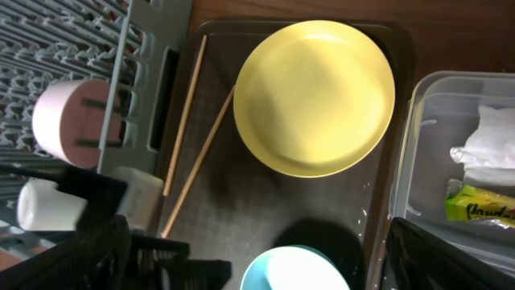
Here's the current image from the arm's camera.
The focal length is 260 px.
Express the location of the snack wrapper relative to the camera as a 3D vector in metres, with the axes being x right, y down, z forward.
(0.210, 0.058, 0.246)

